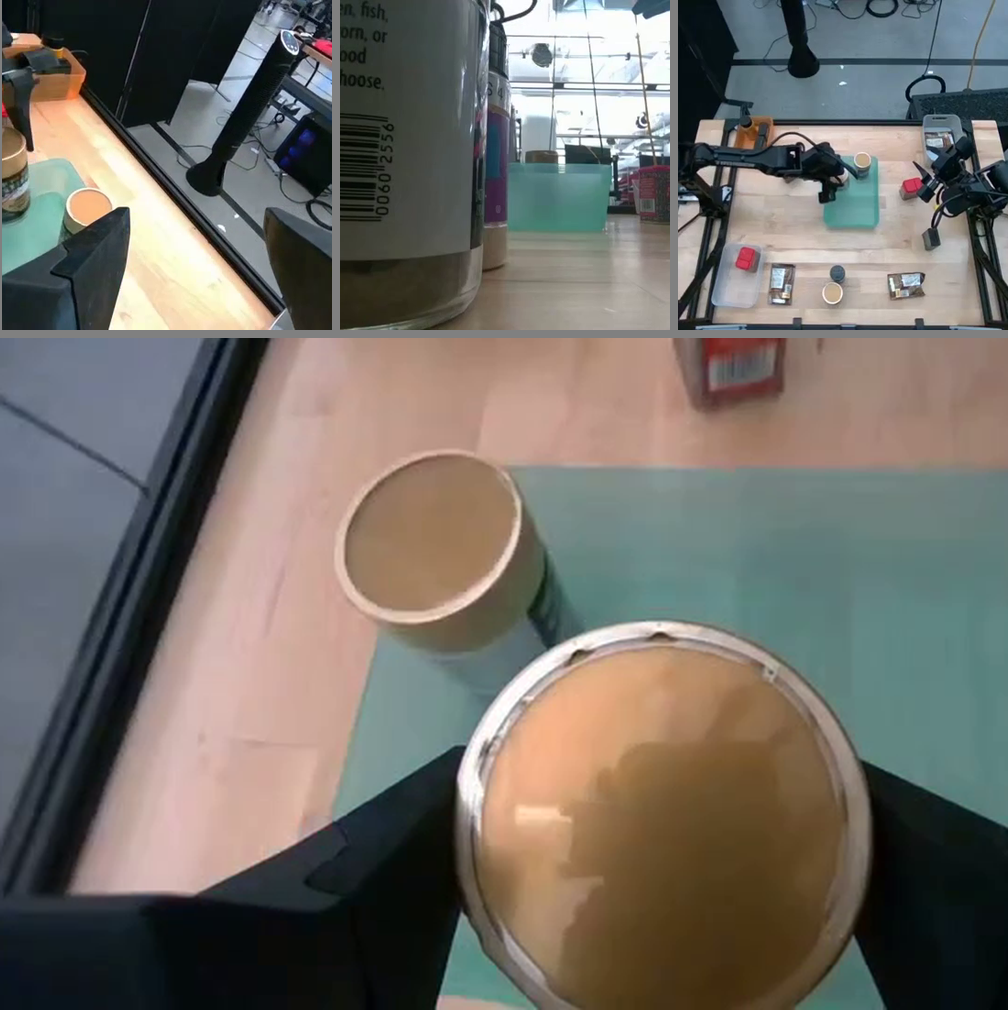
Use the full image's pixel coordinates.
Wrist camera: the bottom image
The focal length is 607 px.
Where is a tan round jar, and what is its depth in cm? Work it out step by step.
Position in the image: (661, 829)
Edges: (457, 815), (870, 815)
Apparent size = 870 − 457 = 413 px
Actual size ≈ 5.7 cm
Depth = focal length × actual size / apparent size = 607 × 5.7 / 413 = 8.4 cm
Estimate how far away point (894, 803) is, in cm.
8.3
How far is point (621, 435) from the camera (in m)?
0.310
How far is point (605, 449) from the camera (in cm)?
31.0
